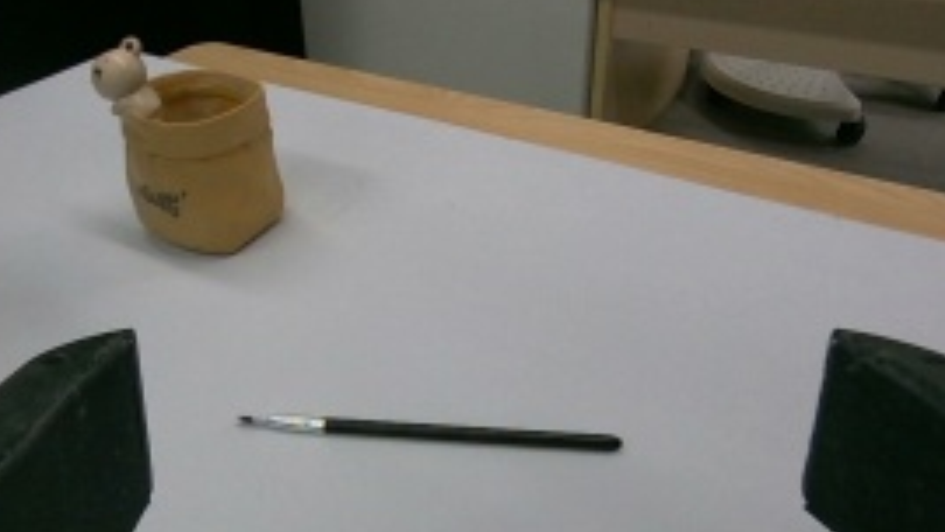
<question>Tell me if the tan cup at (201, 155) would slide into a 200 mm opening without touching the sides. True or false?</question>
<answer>true</answer>
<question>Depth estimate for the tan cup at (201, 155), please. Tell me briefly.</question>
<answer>Depth: 375 mm.</answer>
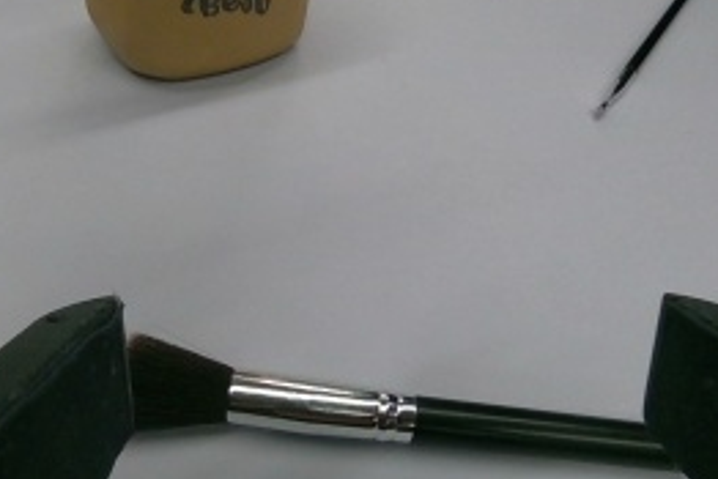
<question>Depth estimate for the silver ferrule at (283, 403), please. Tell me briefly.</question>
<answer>Depth: 147 mm.</answer>
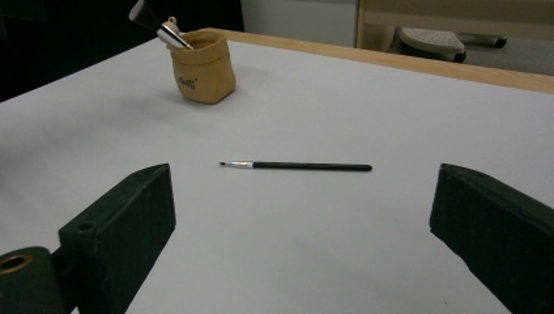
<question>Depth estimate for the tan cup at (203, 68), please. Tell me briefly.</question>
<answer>Depth: 358 mm.</answer>
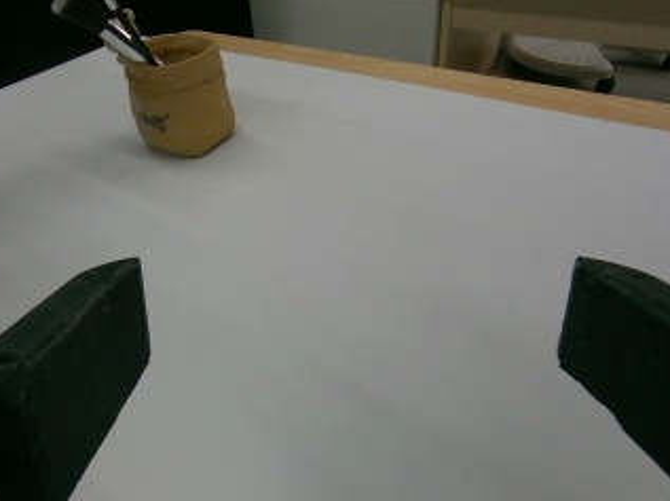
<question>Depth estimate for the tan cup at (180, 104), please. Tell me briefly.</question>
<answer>Depth: 348 mm.</answer>
